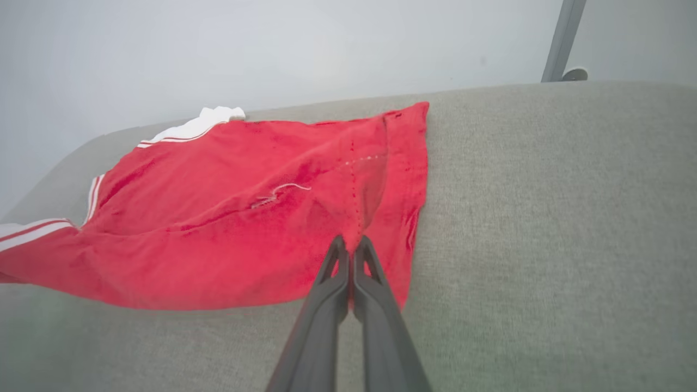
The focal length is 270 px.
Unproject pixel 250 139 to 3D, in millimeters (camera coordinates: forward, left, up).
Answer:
(341, 123, 72)

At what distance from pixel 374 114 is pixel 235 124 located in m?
0.189

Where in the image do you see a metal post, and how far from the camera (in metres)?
(560, 37), 0.421 metres

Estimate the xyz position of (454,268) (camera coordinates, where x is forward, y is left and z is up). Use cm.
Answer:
(18.7, -7.4, -5.0)

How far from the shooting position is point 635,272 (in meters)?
0.161

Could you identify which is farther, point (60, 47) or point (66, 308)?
point (60, 47)

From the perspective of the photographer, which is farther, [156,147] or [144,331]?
[156,147]

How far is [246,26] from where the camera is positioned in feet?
1.630

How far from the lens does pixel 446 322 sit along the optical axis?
0.170 metres

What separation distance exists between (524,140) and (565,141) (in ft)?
0.110

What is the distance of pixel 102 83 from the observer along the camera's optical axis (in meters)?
0.682

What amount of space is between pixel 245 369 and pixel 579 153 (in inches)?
12.27

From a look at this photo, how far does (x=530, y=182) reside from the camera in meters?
0.218

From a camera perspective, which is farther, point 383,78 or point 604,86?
point 383,78

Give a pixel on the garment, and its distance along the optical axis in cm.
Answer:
(228,206), 24.5 cm

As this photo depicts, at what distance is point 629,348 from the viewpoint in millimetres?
141

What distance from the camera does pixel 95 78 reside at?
0.672 metres

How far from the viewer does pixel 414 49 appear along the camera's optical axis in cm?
46.7

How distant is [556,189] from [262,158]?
281 mm
